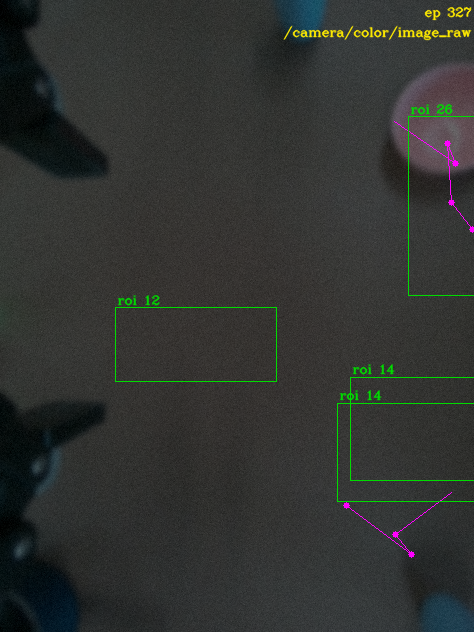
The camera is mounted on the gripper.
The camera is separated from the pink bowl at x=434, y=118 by 51.3 centimeters.
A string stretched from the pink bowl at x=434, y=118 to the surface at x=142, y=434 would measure 62.4 centimeters.
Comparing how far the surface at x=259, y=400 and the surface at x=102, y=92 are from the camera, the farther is the surface at x=102, y=92.
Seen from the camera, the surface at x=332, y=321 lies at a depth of 54.4 centimeters.
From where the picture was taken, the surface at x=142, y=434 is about 60.7 centimeters away.
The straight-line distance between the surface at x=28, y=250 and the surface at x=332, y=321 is 54.6 centimeters.
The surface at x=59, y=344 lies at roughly 65.5 centimeters from the camera.
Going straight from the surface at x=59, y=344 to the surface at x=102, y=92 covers 44.7 centimeters.
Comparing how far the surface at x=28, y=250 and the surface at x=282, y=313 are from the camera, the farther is the surface at x=28, y=250.
